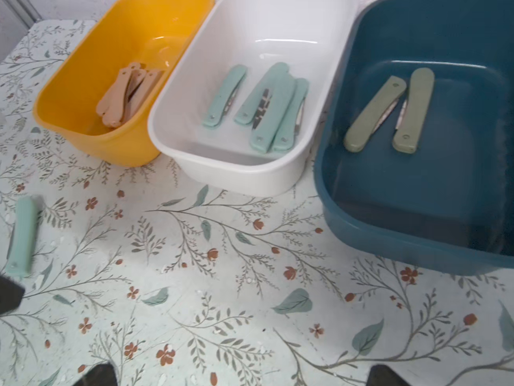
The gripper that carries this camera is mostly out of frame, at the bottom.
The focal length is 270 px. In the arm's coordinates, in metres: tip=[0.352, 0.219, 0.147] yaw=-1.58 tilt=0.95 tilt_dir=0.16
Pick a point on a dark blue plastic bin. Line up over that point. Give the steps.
Dark blue plastic bin: pixel (493, 200)
Going straight down, the gripper lands at: (281, 378)
Gap right in the picture ~ 0.190 m
Gap up in the picture ~ 0.128 m
Picture right, in the arm's axes = (cos(yaw), sin(yaw)) = (cos(-1.58), sin(-1.58)) = (-0.009, -1.000)
Picture up, in the arm's axes = (-sin(yaw), cos(yaw)) = (1.000, -0.009)
Move = gap right * picture right + gap up * picture up = 0.190 * (-0.009, -1.000) + 0.128 * (1.000, -0.009) = (0.126, -0.191) m
Target = tip + move = (0.352, 0.219) + (0.126, -0.191) = (0.478, 0.028) m
Length of the move = sqrt(0.126**2 + (-0.191)**2) = 0.229 m
Lined up before moving (within 0.02 m)? 0.229 >= 0.02, so no
